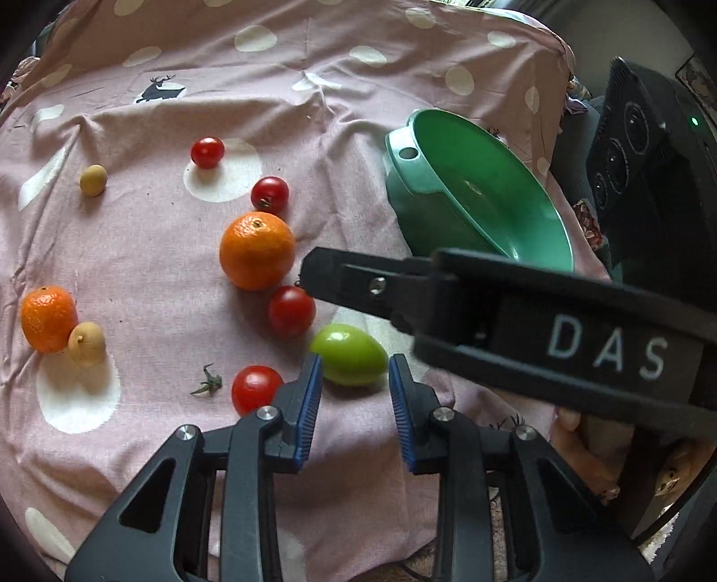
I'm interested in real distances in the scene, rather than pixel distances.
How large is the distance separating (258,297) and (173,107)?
0.201 meters

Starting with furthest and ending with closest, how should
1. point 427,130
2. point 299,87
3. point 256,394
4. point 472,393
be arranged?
point 299,87
point 427,130
point 472,393
point 256,394

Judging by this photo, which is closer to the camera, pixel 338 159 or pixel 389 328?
pixel 389 328

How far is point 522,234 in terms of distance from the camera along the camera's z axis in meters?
0.282

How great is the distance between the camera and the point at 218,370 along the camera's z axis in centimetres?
13.7

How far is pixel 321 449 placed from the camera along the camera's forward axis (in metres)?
0.115

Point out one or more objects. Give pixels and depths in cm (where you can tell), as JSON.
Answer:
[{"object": "detached green calyx", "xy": [209, 383], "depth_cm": 13.0}, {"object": "small orange", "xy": [48, 318]}, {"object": "tan longan-like fruit", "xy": [86, 344]}, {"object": "pink dotted cloth", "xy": [314, 112], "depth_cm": 22.5}]

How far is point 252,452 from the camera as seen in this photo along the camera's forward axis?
63mm

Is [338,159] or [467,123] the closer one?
[338,159]

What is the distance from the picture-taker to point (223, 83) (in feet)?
0.762

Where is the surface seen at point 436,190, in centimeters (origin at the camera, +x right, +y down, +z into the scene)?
(4.6, -6.2, 15.3)

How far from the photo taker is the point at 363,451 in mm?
125

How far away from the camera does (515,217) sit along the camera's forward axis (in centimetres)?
29.0

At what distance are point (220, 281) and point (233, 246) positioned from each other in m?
0.037

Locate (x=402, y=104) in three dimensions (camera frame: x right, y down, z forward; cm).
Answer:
(6.8, -29.9, 35.8)

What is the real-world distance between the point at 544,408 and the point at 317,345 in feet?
0.797

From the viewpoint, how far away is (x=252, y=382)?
12.0 cm

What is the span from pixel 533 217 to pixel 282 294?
292 millimetres
